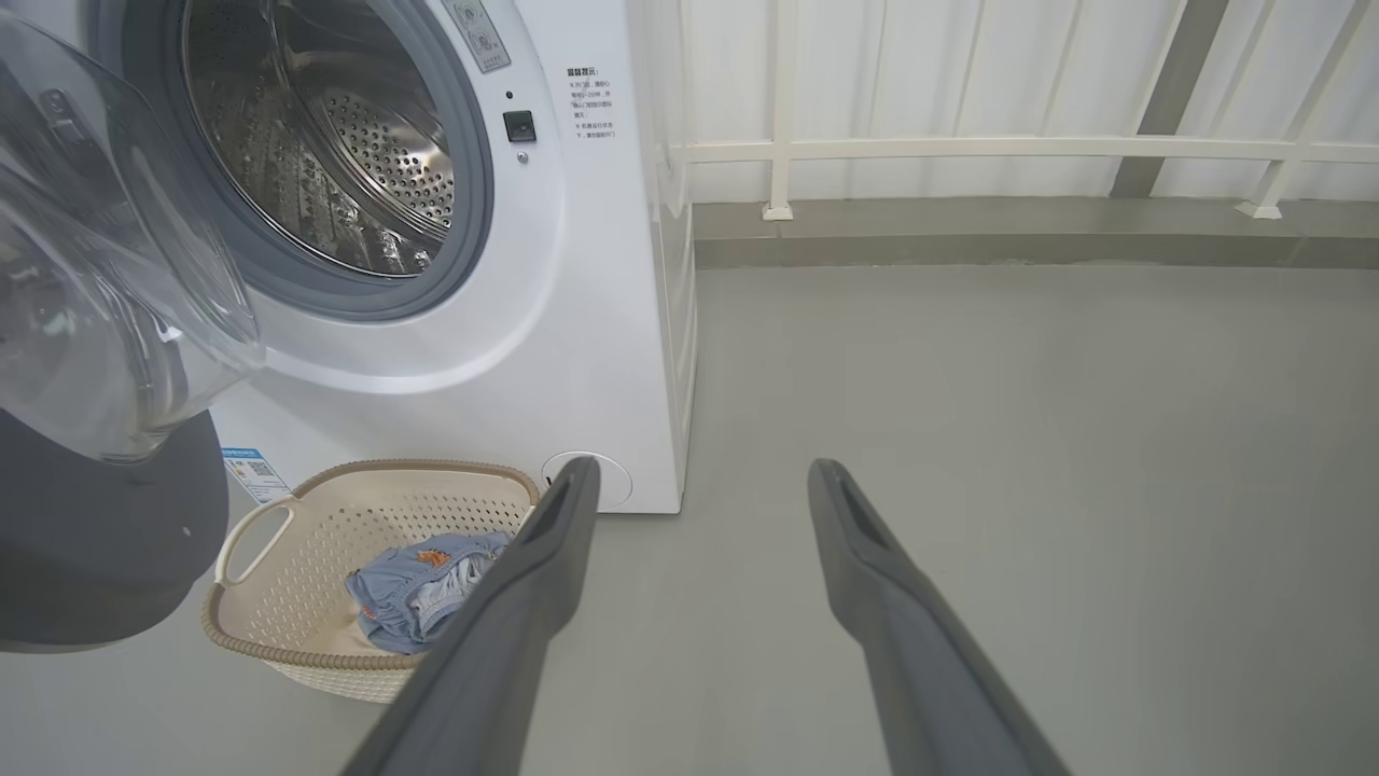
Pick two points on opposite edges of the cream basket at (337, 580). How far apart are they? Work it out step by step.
Real size ≈ 22.2 cm
Edges: (273, 667), (426, 460)
Size in the image = √((426 - 273)² + (667 - 460)²) = 257 px
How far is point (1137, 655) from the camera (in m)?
0.477
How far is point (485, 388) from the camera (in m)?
0.524
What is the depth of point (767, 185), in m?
1.223
